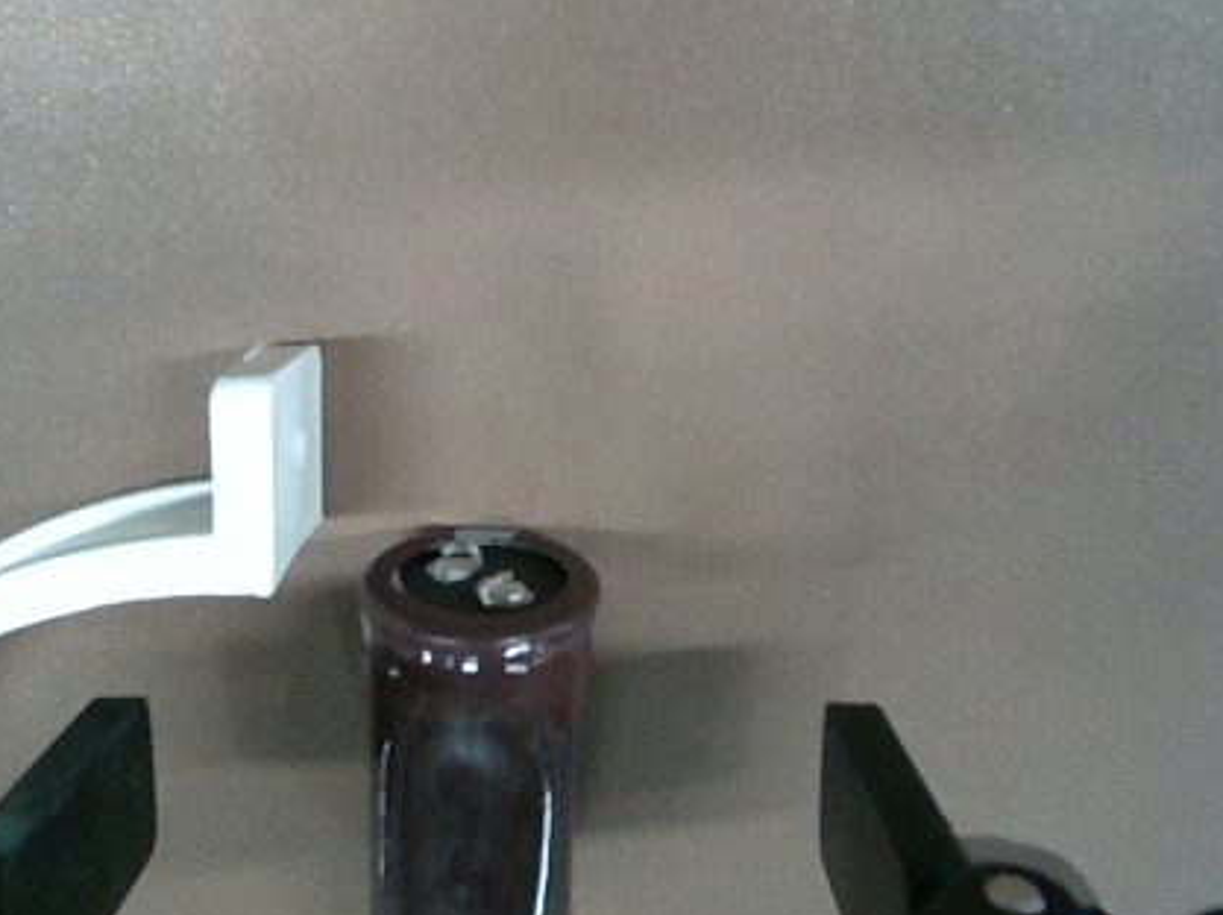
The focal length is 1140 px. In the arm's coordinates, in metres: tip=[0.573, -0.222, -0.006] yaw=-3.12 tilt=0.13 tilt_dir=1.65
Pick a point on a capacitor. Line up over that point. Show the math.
Capacitor: pixel (479, 790)
Going straight down, the gripper lands at: (486, 765)
Offset right in the picture: about 0.001 m
Offset up in the picture: about 0.014 m (measured parallel to the ground, though from here the point appears below the landing spot)
Picture right, in the arm's axes = (cos(yaw), sin(yaw)) = (cos(-3.12), sin(-3.12)) = (-1.000, -0.022)
Picture up, in the arm's axes = (-sin(yaw), cos(yaw)) = (0.022, -1.000)
Move = offset right * picture right + offset up * picture up = 0.001 * (-1.000, -0.022) + 0.014 * (0.022, -1.000) = (-0.001, -0.014) m
Target = tip + move = (0.573, -0.222) + (-0.001, -0.014) = (0.572, -0.236) m
Length of the move = sqrt((-0.001)^2 + (-0.014)^2) = 0.014 m
Lined up already (within 0.02 m)? 0.014 < 0.02, so yes
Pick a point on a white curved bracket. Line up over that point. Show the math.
White curved bracket: pixel (48, 576)
Going straight down, the gripper lands at: (486, 765)
Offset right in the picture: about -0.048 m
Offset up in the picture: about 0.042 m
Picture right, in the arm's axes = (cos(yaw), sin(yaw)) = (cos(-3.12), sin(-3.12)) = (-1.000, -0.022)
Picture up, in the arm's axes = (-sin(yaw), cos(yaw)) = (0.022, -1.000)
Move = offset right * picture right + offset up * picture up = -0.048 * (-1.000, -0.022) + 0.042 * (0.022, -1.000) = (0.049, -0.041) m
Target = tip + move = (0.573, -0.222) + (0.049, -0.041) = (0.622, -0.263) m
Length of the move = sqrt(0.049^2 + (-0.041)^2) = 0.064 m
Lined up already (within 0.02 m)? 0.064 >= 0.02, so no
